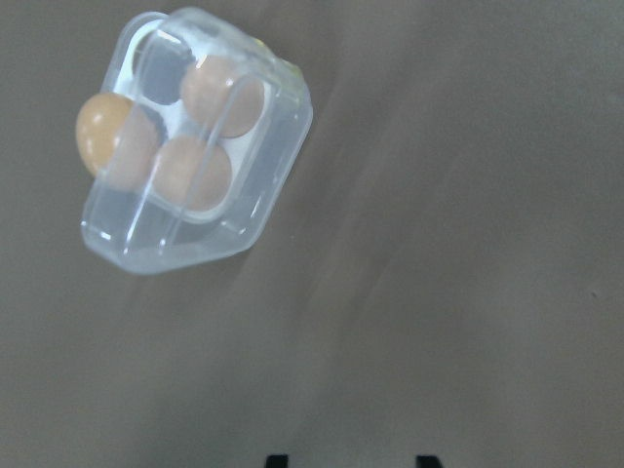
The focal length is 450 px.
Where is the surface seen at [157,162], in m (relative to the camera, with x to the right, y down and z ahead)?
(-0.083, -0.038, 0.242)

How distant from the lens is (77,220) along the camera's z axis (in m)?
0.33

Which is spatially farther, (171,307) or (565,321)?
(171,307)

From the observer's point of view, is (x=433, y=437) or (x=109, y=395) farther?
(x=109, y=395)

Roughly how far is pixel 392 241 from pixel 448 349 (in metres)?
0.07

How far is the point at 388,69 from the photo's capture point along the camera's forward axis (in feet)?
0.85

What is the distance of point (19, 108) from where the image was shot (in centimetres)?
33.3

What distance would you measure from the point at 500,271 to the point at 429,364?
0.228 feet

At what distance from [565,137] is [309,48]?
15.3 centimetres

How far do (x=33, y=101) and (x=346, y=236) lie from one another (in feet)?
0.82

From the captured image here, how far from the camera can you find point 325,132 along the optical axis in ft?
0.90

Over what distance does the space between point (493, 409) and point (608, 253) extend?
0.11 metres

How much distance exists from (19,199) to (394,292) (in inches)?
11.29

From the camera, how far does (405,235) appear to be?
26.8cm

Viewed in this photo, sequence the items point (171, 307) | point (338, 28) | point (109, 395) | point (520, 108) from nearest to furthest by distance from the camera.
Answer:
point (520, 108) < point (338, 28) < point (171, 307) < point (109, 395)

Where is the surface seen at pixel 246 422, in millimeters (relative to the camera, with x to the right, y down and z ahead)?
(-46, 130, 309)

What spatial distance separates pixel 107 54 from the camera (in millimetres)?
308

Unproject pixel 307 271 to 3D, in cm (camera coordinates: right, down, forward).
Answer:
(-0.4, 2.5, 28.6)

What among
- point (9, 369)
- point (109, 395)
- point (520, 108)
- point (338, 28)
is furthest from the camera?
point (9, 369)

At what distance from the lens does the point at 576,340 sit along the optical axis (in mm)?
249

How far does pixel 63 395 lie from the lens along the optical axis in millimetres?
350

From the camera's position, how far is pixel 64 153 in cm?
32.6

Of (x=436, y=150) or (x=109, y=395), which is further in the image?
(x=109, y=395)
